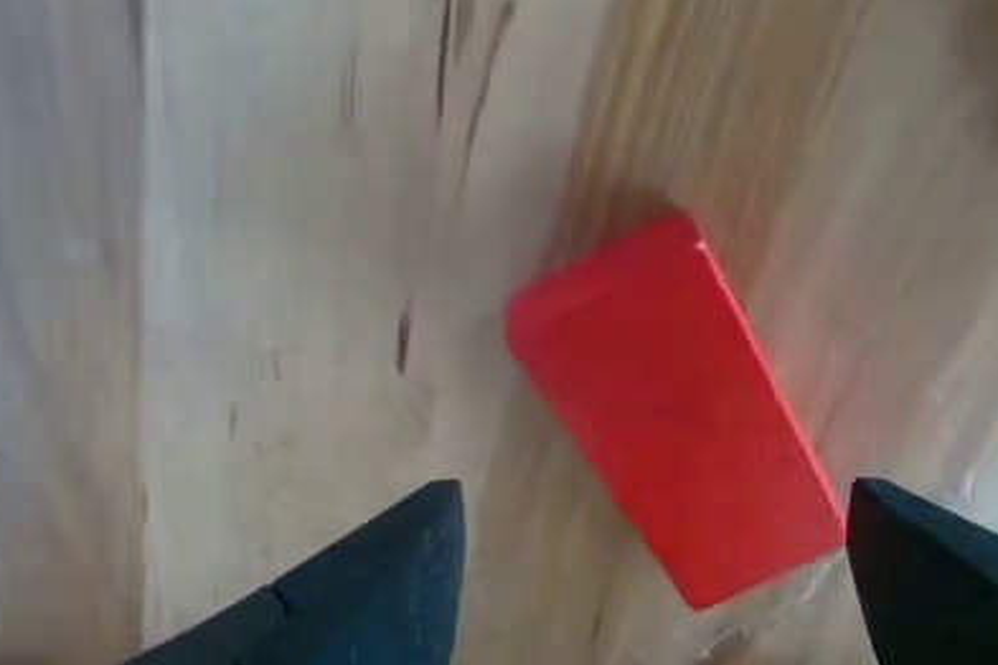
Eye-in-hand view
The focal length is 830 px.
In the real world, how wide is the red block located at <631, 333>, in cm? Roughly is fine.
3
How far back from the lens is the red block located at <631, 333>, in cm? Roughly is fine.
11
